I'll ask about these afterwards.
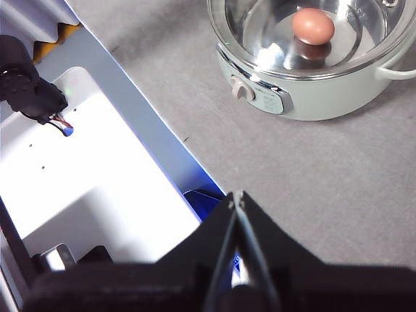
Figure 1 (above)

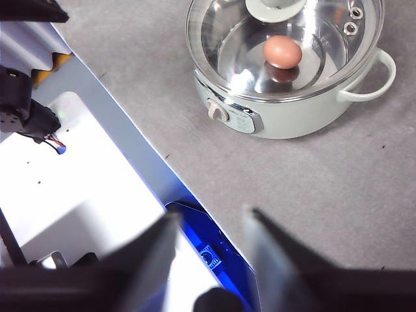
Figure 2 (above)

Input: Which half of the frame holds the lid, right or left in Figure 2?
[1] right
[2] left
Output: [1] right
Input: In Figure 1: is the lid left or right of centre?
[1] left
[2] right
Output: [2] right
